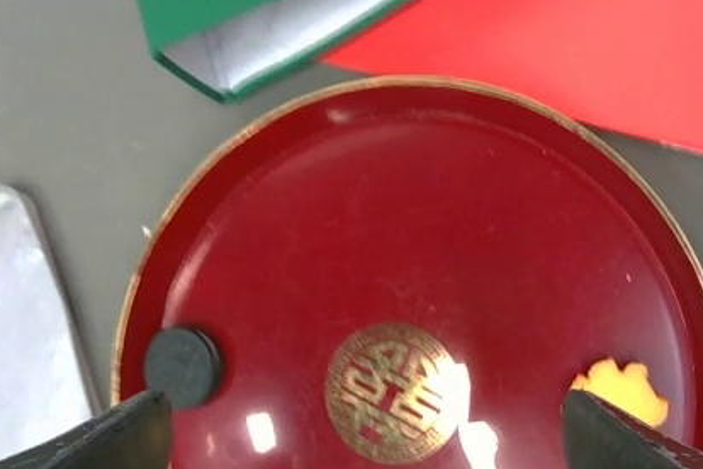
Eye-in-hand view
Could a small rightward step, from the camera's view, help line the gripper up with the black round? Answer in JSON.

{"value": "no"}

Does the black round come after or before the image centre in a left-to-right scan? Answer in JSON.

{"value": "before"}

